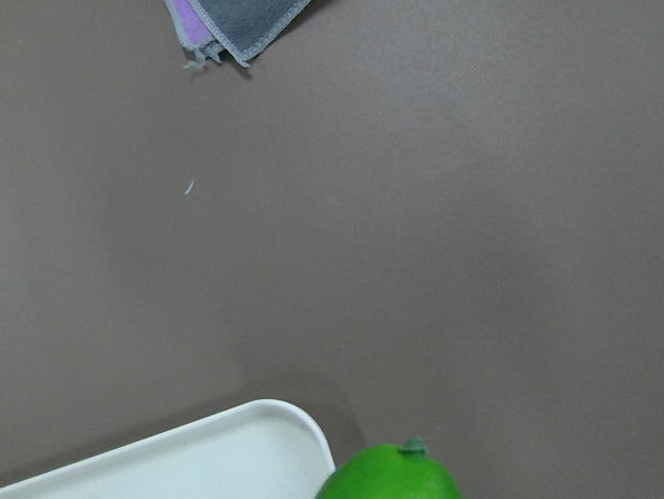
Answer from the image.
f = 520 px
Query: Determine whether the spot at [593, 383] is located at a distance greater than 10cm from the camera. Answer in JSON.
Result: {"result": true}
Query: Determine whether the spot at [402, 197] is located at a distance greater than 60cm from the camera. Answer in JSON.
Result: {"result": false}
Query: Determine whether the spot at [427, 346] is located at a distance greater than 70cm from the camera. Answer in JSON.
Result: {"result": false}
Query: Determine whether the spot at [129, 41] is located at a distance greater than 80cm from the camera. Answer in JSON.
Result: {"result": false}
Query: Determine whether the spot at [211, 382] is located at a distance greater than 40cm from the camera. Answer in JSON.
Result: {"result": false}
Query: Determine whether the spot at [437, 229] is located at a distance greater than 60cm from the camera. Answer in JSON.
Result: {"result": false}
